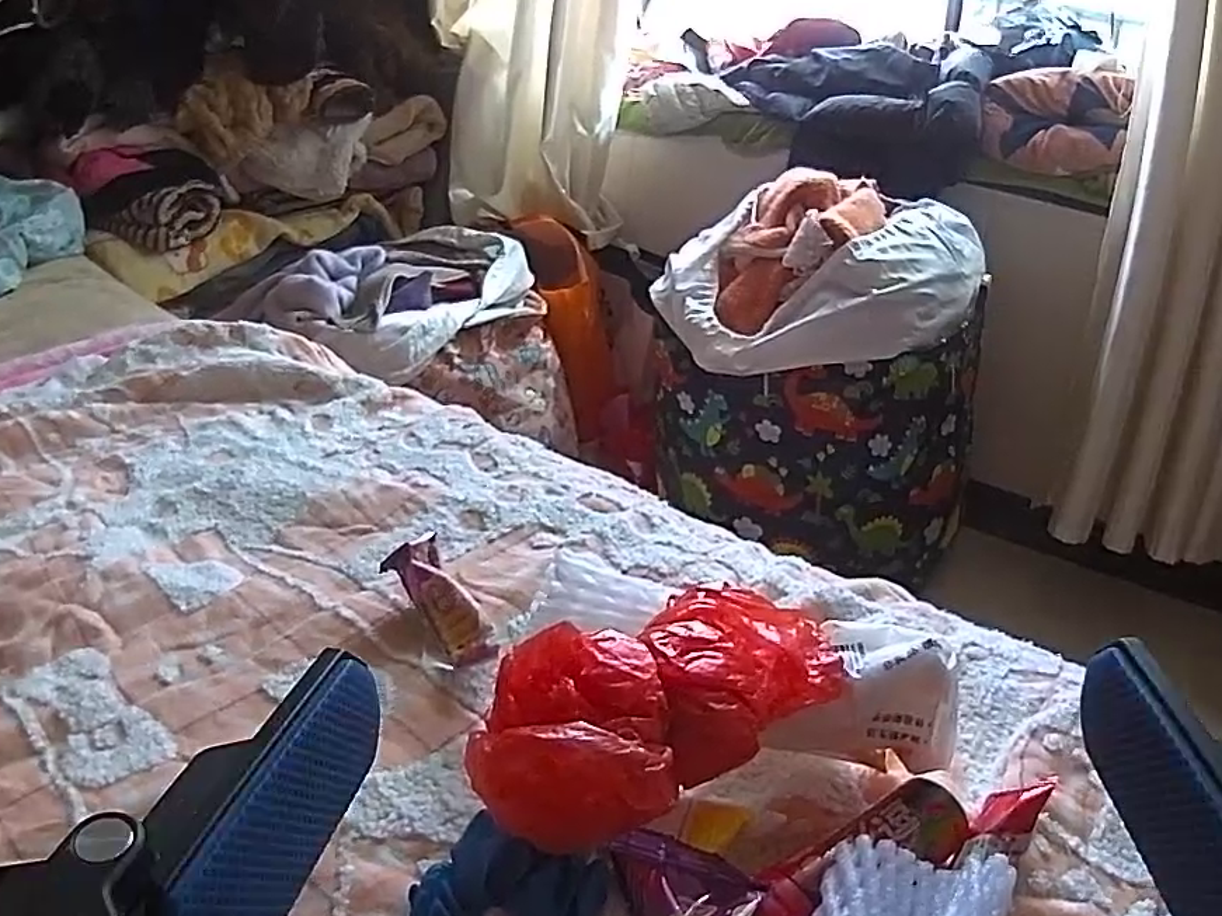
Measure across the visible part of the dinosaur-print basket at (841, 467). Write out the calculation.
True span ~ 50.5 cm
Edges: (655, 434), (969, 440)
Apparent span = sqrt((969 - 655)**2 + (440 - 434)**2) = 314 px
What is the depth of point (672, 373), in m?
1.356
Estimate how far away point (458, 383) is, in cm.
133.9
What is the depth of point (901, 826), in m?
0.271
